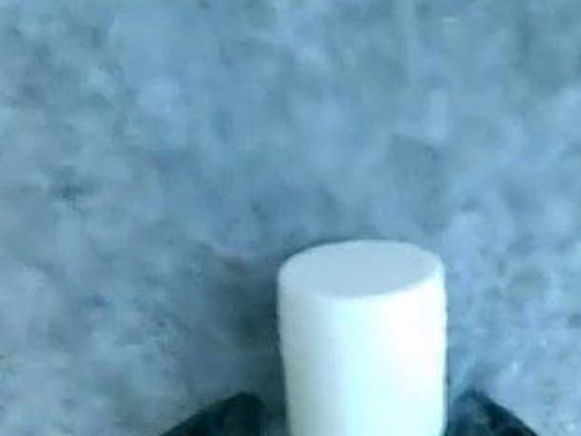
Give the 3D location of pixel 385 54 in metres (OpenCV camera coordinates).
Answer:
(0.012, -0.021, 0.110)

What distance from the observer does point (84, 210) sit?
0.392 ft

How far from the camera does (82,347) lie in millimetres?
127

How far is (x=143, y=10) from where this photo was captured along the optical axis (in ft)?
0.361

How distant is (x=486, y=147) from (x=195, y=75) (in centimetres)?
3.9

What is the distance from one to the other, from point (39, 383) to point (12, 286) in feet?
0.052

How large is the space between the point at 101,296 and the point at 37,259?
0.40 inches

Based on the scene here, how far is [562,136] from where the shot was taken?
11.2cm

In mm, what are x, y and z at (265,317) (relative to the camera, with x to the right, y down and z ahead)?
(-4, 14, 124)

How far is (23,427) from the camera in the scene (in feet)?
0.431

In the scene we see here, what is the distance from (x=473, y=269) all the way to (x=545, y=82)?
0.090ft

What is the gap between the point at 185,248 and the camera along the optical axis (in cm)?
12.1

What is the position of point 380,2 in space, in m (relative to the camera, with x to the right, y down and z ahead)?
(0.011, -0.027, 0.108)

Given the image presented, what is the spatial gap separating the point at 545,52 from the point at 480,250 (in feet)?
0.091

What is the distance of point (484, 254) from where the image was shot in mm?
119

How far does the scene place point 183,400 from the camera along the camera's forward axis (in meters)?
0.130

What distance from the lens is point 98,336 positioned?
12.6 cm
